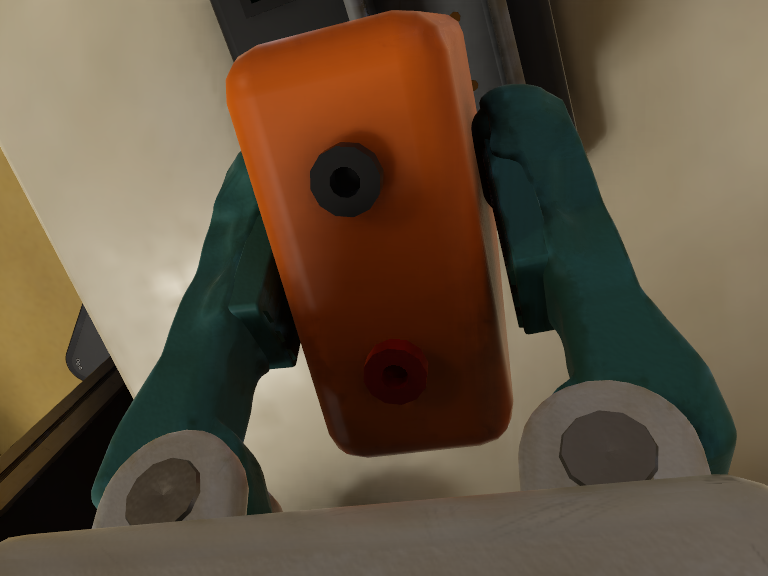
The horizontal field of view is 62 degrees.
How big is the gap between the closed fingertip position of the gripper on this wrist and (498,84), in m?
0.128

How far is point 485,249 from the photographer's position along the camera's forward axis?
8.9cm

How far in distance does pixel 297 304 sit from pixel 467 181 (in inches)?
1.15

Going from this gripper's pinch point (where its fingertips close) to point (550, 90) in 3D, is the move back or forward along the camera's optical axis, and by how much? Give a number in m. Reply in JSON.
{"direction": "forward", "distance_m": 0.114}

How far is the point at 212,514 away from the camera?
0.071m

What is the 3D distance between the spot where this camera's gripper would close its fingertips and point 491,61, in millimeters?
128

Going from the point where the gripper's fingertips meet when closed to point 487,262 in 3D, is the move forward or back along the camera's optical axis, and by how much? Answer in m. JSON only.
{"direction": "back", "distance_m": 0.031}

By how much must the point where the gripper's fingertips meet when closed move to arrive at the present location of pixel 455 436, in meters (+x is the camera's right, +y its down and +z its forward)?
(0.008, 0.045, -0.026)

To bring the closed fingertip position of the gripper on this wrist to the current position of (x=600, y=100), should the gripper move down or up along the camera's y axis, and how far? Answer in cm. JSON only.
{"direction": "up", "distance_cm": 5.2}

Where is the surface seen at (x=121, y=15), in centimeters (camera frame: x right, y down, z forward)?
(-11.1, -11.5, 27.0)

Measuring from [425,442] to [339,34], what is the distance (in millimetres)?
58

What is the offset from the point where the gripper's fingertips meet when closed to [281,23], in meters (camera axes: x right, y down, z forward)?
(-0.041, -0.076, 0.117)

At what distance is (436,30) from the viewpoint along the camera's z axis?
0.255 ft

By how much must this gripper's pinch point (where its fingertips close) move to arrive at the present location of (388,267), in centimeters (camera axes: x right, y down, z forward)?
(-0.2, 2.0, -3.5)

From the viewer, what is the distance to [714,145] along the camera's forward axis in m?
0.257

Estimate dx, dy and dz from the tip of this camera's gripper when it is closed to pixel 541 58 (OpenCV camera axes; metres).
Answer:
(0.054, -0.060, 0.110)

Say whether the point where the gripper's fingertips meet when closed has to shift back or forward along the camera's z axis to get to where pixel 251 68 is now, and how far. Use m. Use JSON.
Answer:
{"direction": "back", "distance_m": 0.042}

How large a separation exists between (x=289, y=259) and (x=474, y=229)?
0.026 metres

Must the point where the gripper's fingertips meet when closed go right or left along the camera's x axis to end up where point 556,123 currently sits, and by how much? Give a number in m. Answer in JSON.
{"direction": "right", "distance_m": 0.025}

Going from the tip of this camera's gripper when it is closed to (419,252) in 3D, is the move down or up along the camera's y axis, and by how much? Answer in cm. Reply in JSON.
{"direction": "down", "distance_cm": 1.8}
